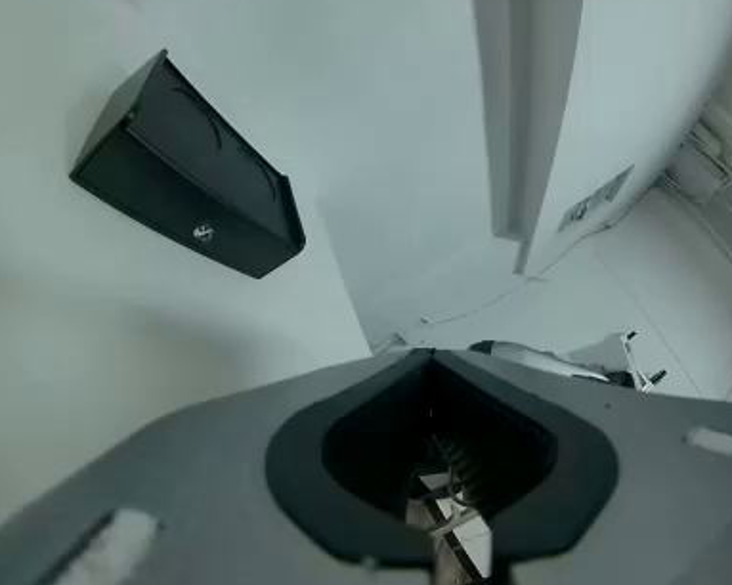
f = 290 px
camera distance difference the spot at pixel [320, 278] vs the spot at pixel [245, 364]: 28 cm
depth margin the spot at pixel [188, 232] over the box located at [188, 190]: 4 cm
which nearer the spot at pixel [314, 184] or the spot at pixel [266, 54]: The spot at pixel [266, 54]
